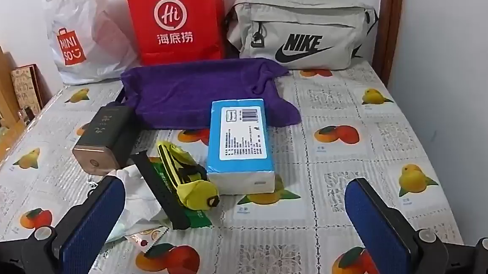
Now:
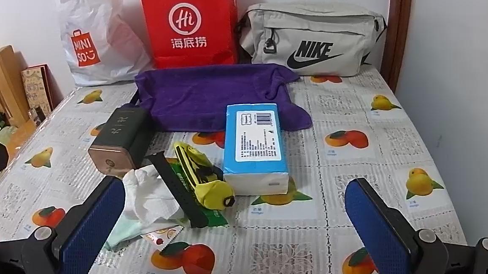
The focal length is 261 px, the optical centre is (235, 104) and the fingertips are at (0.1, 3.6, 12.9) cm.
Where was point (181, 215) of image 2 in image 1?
[164, 216]
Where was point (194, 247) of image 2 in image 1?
[178, 249]
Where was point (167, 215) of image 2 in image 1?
[149, 216]
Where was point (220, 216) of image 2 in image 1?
[204, 216]
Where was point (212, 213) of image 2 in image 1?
[195, 214]
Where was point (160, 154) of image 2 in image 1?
[143, 153]
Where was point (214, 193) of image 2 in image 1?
[197, 193]
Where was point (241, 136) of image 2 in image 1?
[226, 133]
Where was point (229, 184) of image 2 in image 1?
[213, 183]
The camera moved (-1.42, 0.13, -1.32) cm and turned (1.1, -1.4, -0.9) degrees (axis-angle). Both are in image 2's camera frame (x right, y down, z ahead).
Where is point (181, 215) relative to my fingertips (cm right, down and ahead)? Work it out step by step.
Same point in image 1: (164, 216)
Lens distortion: too large to triangulate
Estimated depth: about 30.3 cm
Right of the camera: about -6.8 cm
Down from the camera: about 14.1 cm
Offset = (right, down, depth) - fingertips = (-6.8, 14.1, 30.3) - (0.1, 3.6, 12.9) = (-6.9, 10.5, 17.4) cm
Between the fingers? no
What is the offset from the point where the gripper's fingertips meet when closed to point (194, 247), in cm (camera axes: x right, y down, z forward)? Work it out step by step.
Same point in image 1: (178, 249)
Lens distortion: too large to triangulate
Estimated depth: about 30.4 cm
Right of the camera: about -5.5 cm
Down from the camera: about 19.0 cm
Offset = (right, down, depth) - fingertips = (-5.5, 19.0, 30.4) - (0.1, 3.6, 12.9) = (-5.6, 15.4, 17.5) cm
Between the fingers? no
